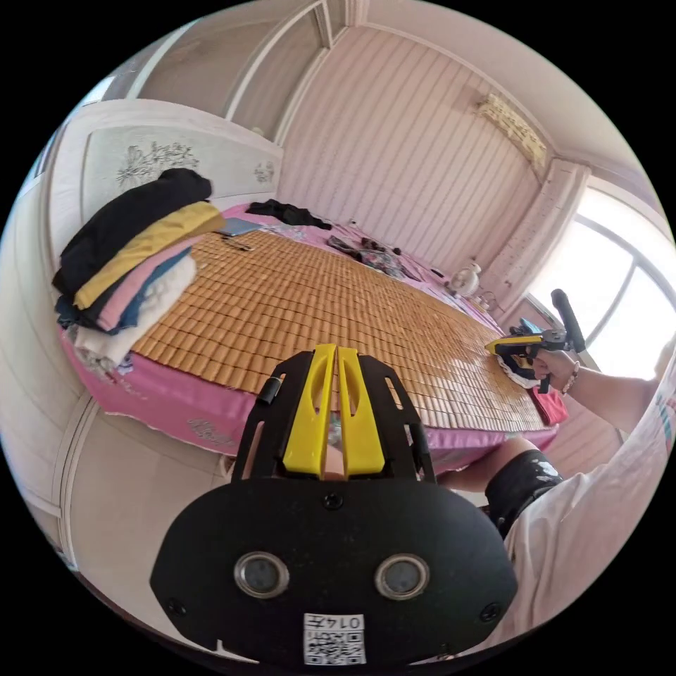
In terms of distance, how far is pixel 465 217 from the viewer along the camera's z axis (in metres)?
1.751

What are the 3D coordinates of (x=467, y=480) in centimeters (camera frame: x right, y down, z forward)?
(54.2, 58.9, 63.0)

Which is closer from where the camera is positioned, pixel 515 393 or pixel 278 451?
pixel 278 451

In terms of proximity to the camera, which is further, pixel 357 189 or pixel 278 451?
pixel 357 189

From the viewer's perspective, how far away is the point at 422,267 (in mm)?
1751

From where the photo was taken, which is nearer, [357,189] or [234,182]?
[234,182]

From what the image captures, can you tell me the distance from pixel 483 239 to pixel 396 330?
235.5 cm

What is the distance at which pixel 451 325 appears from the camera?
0.942m

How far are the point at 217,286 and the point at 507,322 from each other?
267.7 centimetres

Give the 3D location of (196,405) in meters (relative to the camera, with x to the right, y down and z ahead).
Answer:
(-0.270, 0.115, 0.298)

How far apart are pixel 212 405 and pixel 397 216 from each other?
7.514 ft

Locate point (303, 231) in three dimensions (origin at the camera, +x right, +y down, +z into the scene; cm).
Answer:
(-25.8, -74.0, 117.4)

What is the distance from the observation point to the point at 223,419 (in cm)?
31.3

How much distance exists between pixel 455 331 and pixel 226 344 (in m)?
0.979

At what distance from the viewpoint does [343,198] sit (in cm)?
173.0

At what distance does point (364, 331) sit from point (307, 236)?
871mm

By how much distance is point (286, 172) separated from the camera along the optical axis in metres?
1.505

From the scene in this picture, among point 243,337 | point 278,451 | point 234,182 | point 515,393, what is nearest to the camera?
point 278,451

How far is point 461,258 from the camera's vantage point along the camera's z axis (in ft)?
6.926

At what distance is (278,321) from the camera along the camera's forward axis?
0.479 meters

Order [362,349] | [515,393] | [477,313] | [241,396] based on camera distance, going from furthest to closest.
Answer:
[477,313] → [515,393] → [362,349] → [241,396]

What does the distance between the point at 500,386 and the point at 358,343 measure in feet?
2.358

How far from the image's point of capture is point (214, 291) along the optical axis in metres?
0.469
